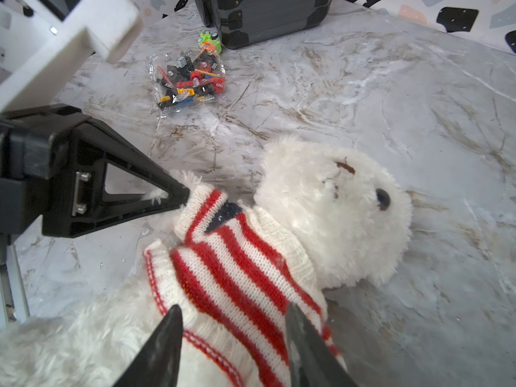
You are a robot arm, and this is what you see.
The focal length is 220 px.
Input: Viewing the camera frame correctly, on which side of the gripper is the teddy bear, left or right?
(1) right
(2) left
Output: (1) right
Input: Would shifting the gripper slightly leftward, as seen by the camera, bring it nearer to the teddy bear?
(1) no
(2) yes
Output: (1) no
